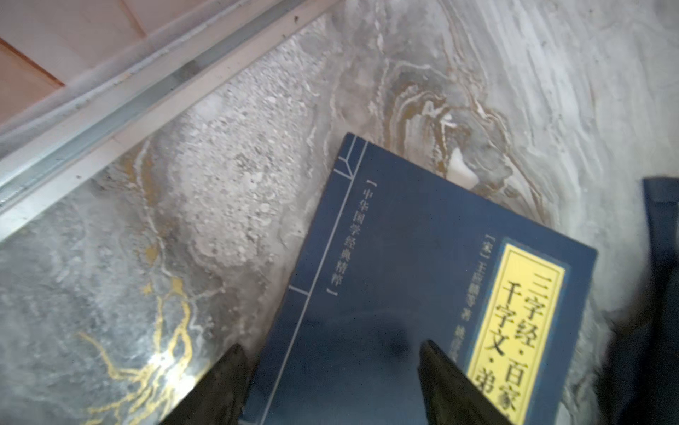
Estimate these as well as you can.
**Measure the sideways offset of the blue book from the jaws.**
4.0 cm right.

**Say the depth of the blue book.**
10.4 cm.

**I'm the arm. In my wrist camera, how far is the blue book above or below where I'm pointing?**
2.4 cm up.

